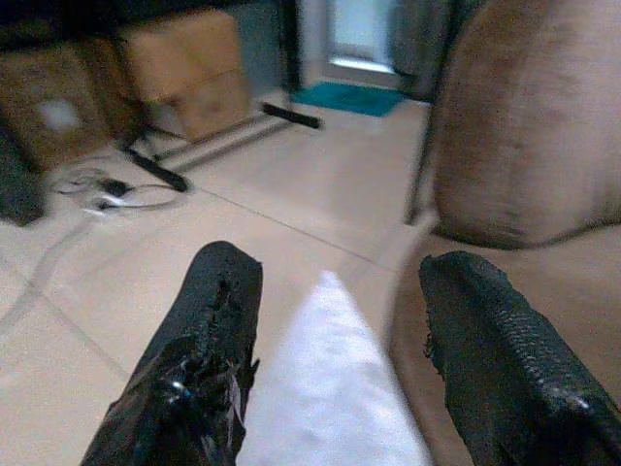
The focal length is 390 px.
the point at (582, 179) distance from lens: 0.400m.
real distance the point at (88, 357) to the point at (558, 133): 0.897m.
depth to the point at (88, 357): 0.815m.
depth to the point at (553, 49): 0.357m.
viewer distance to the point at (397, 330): 0.416m.
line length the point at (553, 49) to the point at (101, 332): 0.929m.
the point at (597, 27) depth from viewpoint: 0.358m.
